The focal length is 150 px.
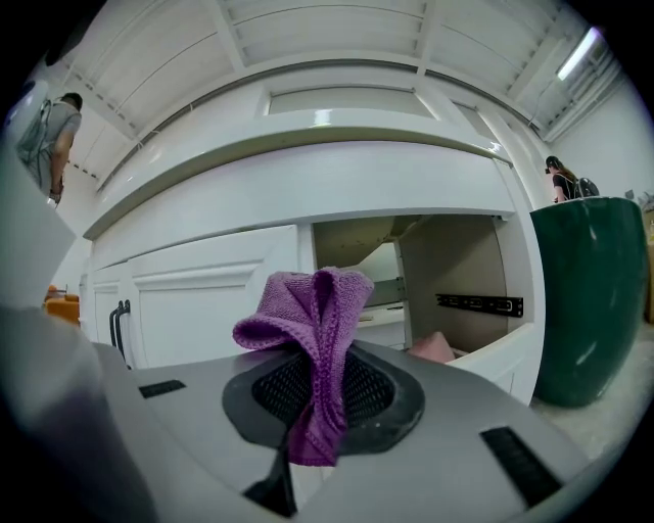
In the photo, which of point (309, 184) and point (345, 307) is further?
point (309, 184)

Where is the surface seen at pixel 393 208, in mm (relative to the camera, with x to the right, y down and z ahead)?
(58, -47, 129)

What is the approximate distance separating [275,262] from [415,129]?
21.5cm

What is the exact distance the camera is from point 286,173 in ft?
0.45

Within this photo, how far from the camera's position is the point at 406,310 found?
514 mm

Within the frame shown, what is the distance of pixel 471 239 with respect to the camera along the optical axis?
0.23 m

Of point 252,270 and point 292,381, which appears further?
point 252,270

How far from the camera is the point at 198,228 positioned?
5.22 inches

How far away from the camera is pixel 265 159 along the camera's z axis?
5.64 inches

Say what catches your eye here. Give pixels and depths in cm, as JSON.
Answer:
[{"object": "cloth", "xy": [319, 318], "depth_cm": 8.2}]

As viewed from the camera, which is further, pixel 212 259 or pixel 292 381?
pixel 212 259

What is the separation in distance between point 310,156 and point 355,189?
61 mm

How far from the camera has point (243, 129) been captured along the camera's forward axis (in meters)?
0.13

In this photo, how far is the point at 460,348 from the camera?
0.811 ft

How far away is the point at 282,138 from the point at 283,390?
0.693 ft

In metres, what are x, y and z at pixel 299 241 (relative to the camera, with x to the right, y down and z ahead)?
(-0.025, -0.017, 0.129)

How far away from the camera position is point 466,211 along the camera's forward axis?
5.21 inches

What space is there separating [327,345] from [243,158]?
0.665ft
